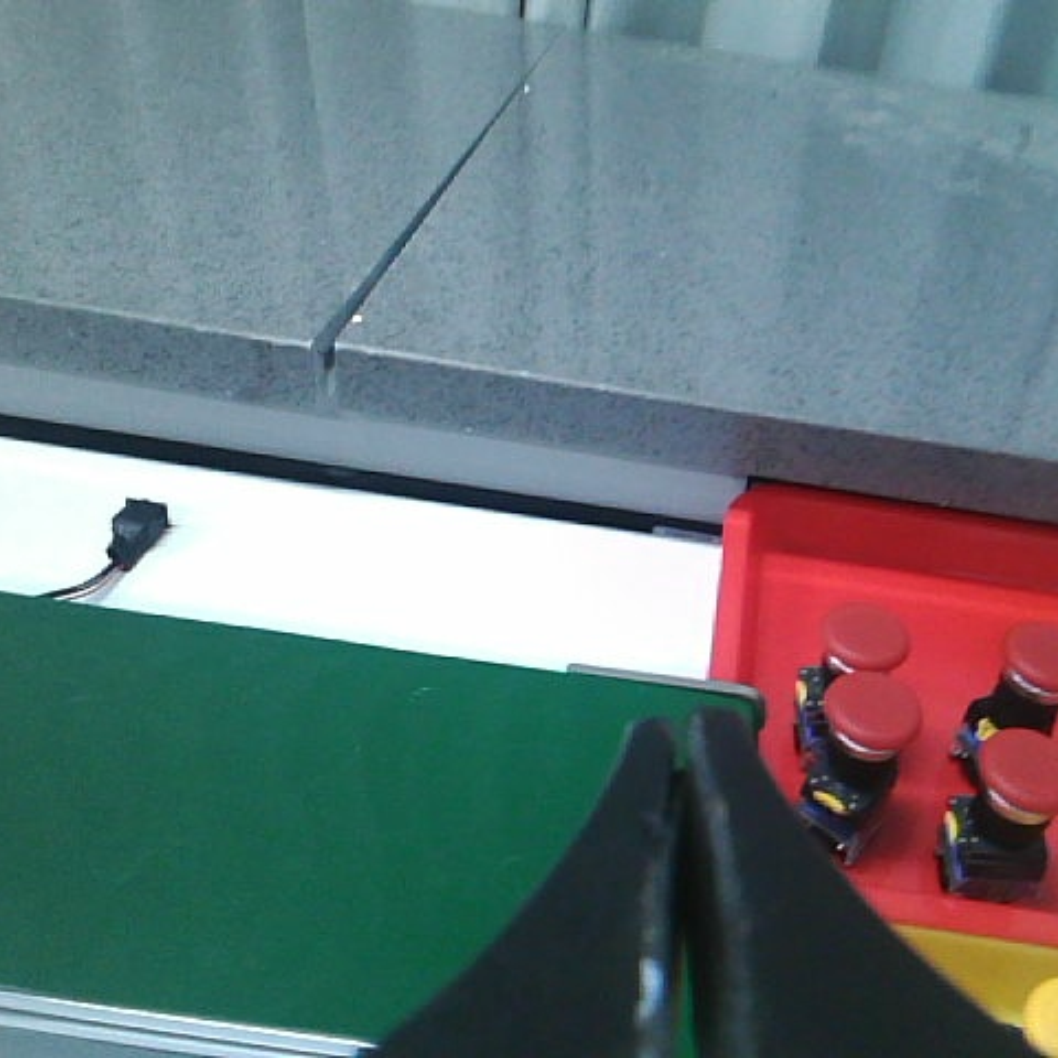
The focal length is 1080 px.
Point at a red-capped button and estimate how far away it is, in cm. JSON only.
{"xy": [1028, 770], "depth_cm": 40.3}
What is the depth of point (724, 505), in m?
0.60
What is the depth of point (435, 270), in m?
0.62
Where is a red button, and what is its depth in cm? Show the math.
Pixel: (871, 706)
Edges: (825, 713), (920, 713)
Span in pixels = 920 − 825 = 95 px
True span ≈ 3.7 cm
Distance from the camera = focal length × true span ÷ span in pixels = 1080 × 3.7 ÷ 95 = 42.1 cm
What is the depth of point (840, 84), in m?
1.01
